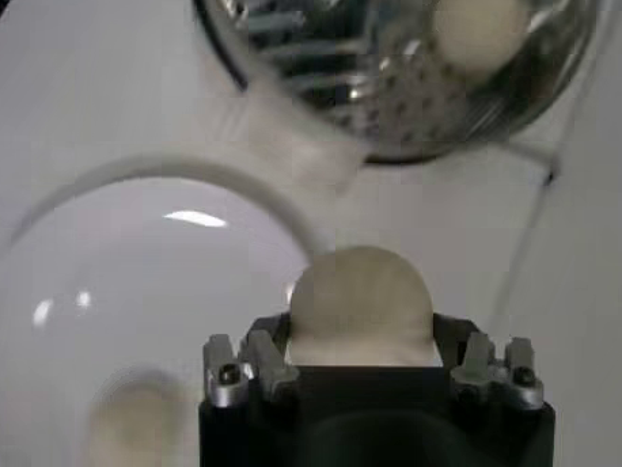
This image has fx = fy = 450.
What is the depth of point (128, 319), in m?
0.421
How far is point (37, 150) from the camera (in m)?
0.403
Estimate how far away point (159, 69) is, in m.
0.433
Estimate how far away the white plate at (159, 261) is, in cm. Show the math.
Real size ≈ 18.0 cm
Opposite edges: (57, 208), (163, 374)
Size in the image = √((163 - 57)² + (374 - 208)²) = 197 px
Distance = focal length × real size / size in the image = 450 × 18.0 / 197 = 41.1 cm
